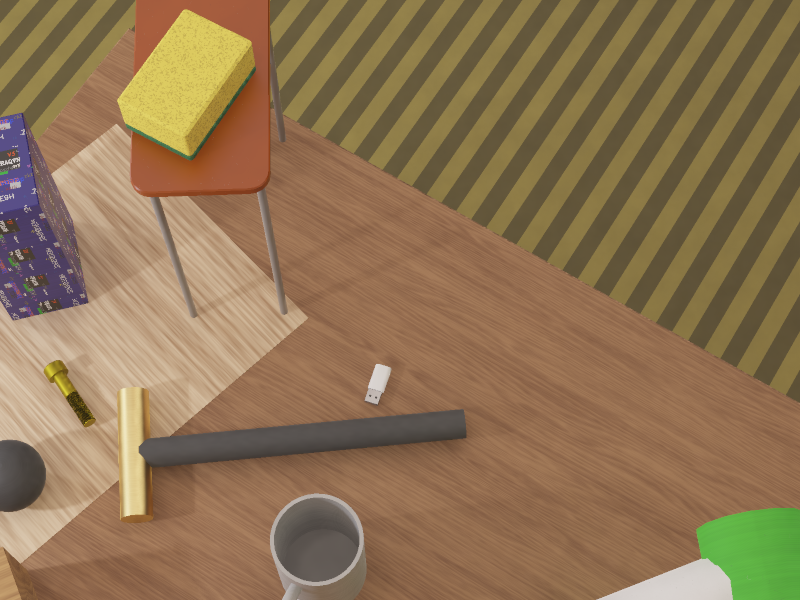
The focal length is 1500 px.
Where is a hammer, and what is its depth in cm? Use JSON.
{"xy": [253, 443], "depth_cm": 124.1}
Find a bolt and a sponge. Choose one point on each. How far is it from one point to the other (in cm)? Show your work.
Bolt: pixel (69, 391), depth: about 126.9 cm
Sponge: pixel (187, 84), depth: about 103.8 cm
Offset in the image plane: about 26.3 cm
Depth offset = 126.9 - 103.8 = 23.1 cm
Straight-line distance = sqrt(offset in the image plane^2 + depth offset^2) = sqrt(26.3^2 + 23.1^2) = 35.0 cm
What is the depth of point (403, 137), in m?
2.420
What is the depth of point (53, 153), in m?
1.375
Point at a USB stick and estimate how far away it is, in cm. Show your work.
Location: (377, 384)
Edge pixels: (371, 403), (383, 366)
Size in the image = sqrt((383 - 371)^2 + (403 - 366)^2) = 39 px
Physical size: about 3.4 cm
Distance = focal length * physical size / size in the image = 1500 * 3.4 / 39 = 130.8 cm
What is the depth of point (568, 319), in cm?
131.1
